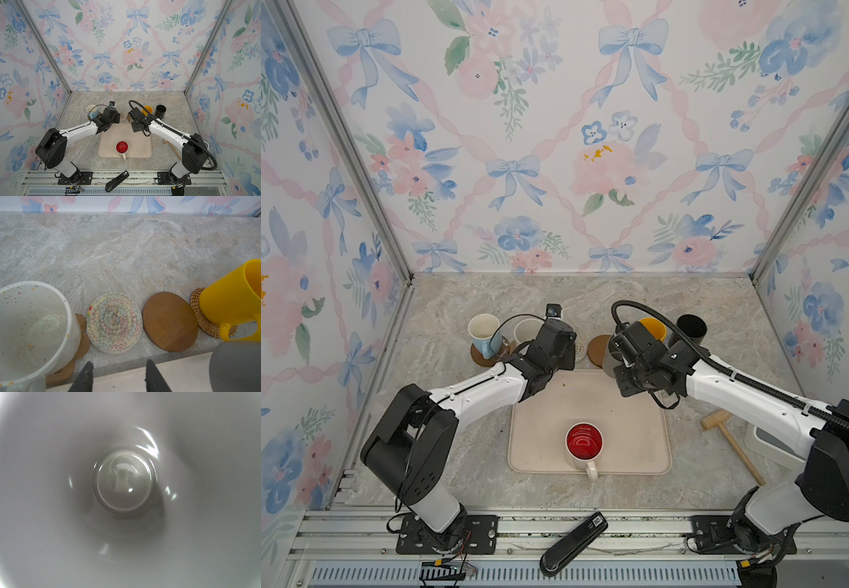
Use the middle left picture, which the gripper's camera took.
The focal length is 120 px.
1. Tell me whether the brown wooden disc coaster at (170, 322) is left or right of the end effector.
The brown wooden disc coaster at (170, 322)? right.
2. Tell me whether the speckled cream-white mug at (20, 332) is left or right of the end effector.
The speckled cream-white mug at (20, 332)? left.
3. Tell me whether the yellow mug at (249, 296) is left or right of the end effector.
The yellow mug at (249, 296)? right.
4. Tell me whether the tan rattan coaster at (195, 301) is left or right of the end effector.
The tan rattan coaster at (195, 301)? right.
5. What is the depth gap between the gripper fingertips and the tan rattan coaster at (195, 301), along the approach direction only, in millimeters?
About 169 mm.
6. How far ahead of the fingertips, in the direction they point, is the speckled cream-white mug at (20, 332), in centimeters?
Still 7.8 cm.
